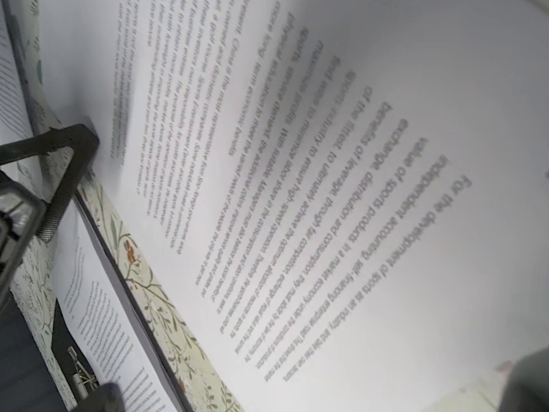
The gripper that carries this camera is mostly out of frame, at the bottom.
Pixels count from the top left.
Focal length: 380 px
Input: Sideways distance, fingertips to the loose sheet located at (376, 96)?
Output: Right by 1.7 cm.
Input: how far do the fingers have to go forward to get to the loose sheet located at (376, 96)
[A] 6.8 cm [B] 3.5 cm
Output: [B] 3.5 cm
